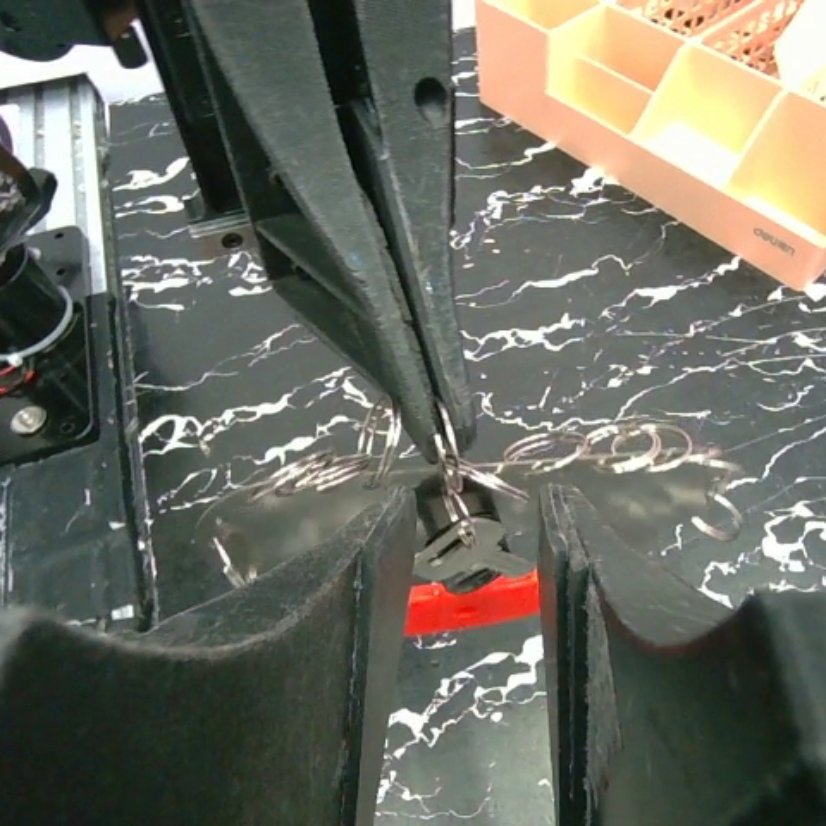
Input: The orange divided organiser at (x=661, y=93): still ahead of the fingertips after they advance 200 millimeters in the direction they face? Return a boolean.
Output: true
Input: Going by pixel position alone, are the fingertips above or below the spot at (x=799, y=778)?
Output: above
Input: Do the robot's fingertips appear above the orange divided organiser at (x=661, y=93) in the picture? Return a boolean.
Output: false
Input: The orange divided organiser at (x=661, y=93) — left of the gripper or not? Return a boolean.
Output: false
